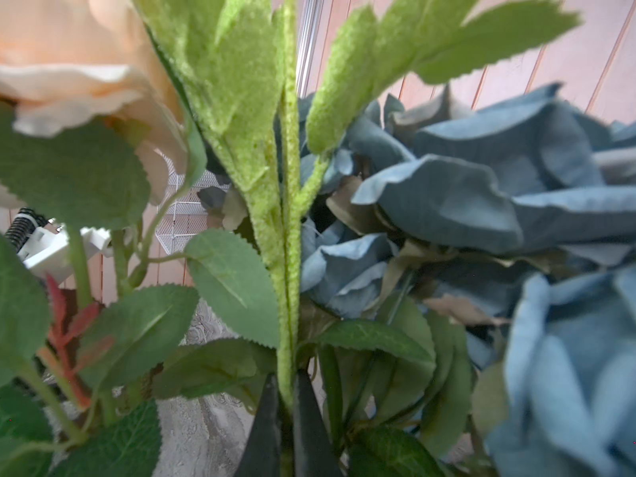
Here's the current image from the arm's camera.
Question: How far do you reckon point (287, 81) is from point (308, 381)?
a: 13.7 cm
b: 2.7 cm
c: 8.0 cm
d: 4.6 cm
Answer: c

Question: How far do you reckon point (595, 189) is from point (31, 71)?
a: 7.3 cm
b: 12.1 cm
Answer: b

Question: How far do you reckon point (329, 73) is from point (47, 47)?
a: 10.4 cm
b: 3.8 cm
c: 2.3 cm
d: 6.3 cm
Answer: d

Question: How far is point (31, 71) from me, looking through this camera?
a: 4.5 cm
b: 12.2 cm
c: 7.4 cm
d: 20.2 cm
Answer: a

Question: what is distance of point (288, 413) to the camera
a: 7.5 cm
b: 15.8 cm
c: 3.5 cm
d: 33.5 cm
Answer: a

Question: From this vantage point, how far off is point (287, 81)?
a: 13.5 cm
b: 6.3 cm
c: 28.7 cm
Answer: b

